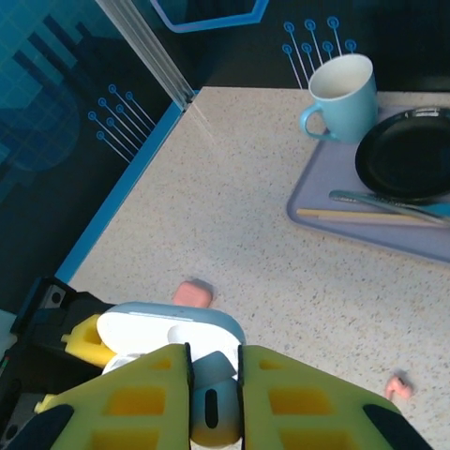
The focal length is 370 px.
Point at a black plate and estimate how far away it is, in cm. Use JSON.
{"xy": [423, 152], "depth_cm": 47.2}
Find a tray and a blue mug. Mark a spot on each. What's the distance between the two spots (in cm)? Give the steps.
Tray: at (329, 171), depth ≈ 54.4 cm
Blue mug: at (342, 86), depth ≈ 51.5 cm
Difference across the image ≈ 11.6 cm
Depth difference = 54.4 − 51.5 = 2.9 cm
Straight-line distance = √(difference across the image² + depth difference²) = √(11.6² + 2.9²) = 12.0 cm
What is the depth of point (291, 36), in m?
0.58
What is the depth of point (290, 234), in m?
0.53
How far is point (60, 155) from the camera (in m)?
0.72
